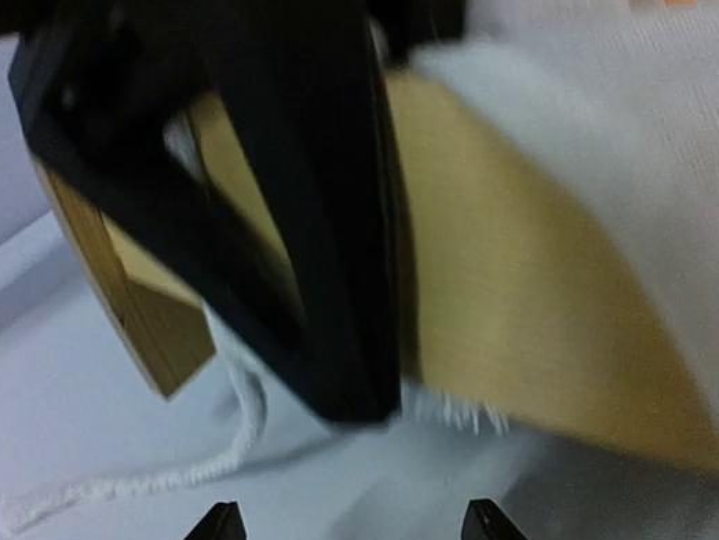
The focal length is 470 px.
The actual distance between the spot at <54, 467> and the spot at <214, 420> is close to 88 mm.
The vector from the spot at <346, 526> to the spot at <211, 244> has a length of 114 mm.
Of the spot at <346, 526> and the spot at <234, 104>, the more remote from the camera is the spot at <346, 526>.
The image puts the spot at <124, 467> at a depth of 174 mm.
